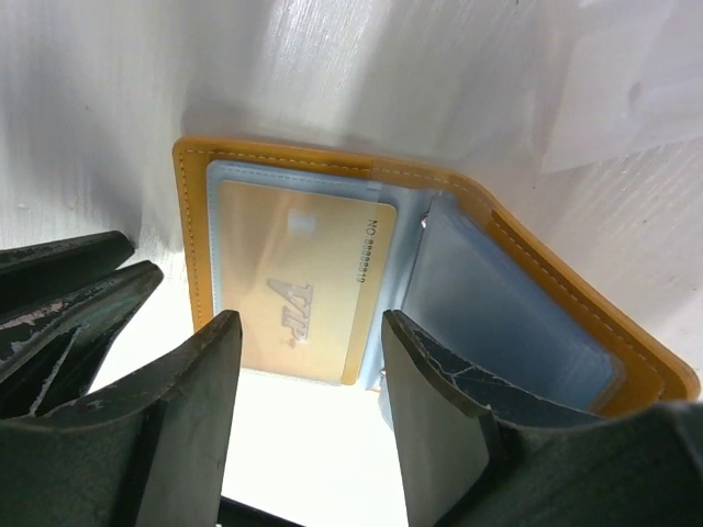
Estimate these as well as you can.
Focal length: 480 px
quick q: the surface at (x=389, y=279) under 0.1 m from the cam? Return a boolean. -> False
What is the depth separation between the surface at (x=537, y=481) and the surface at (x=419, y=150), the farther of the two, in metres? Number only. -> 0.082
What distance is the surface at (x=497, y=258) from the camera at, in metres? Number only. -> 0.116
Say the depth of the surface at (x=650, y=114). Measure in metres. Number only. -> 0.122
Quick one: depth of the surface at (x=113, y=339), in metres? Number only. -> 0.159
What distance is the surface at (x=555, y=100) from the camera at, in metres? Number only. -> 0.122
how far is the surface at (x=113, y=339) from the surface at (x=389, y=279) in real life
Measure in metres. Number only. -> 0.097
